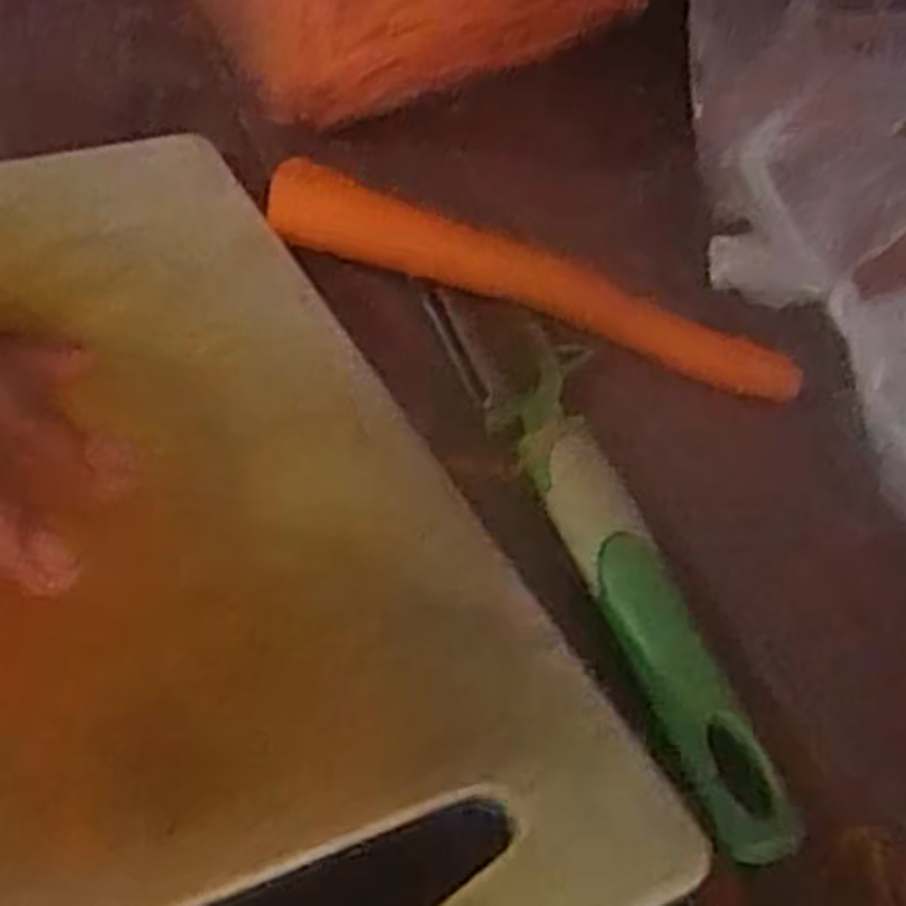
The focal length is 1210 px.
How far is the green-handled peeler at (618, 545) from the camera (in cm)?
28.9
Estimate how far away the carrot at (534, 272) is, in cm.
31.7
